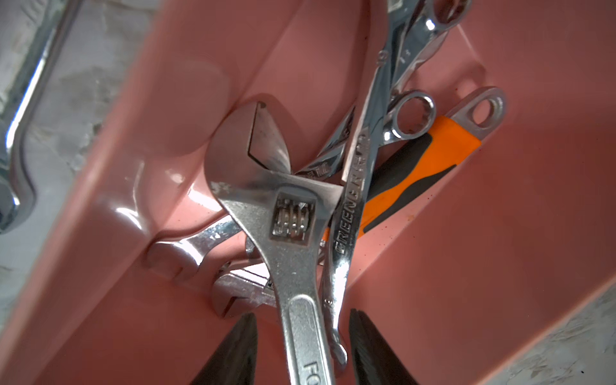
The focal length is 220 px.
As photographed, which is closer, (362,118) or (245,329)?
(245,329)

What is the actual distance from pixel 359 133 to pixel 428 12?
5.7cm

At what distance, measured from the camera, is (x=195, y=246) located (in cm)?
12.7

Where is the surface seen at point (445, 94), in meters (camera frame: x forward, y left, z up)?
(0.125, -0.082, 0.057)

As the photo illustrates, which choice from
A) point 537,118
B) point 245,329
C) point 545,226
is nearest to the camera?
point 245,329

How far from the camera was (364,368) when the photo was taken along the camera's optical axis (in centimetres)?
7.6

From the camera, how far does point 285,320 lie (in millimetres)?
103

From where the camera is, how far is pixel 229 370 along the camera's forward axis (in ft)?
0.210

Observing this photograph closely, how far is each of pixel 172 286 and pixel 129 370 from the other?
0.142 feet

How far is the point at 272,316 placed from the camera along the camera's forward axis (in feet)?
0.536

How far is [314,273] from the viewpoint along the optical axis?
0.346 feet

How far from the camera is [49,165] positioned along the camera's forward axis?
0.106 metres

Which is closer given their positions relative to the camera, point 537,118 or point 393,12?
point 393,12

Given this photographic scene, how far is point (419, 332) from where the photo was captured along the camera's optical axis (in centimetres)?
12.0

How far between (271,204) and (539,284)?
122 mm

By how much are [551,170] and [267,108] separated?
5.79 inches

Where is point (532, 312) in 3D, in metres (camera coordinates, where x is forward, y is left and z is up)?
(0.092, -0.097, -0.045)
